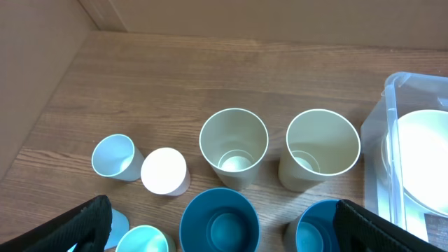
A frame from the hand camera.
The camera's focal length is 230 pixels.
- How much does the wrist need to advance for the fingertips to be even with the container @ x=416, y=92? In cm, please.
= 28.3
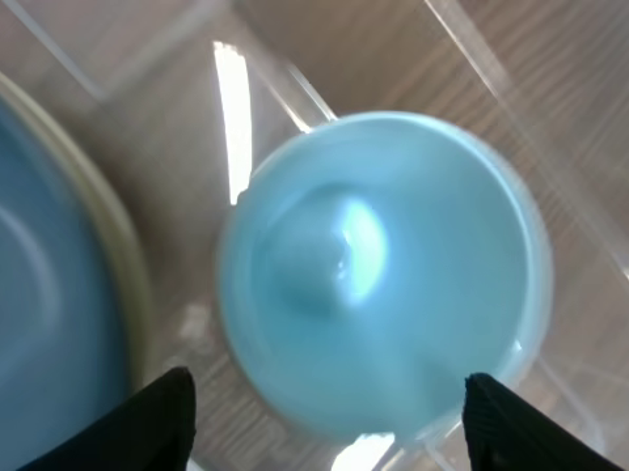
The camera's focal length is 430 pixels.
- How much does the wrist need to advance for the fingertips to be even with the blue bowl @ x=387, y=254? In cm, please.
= 9.2
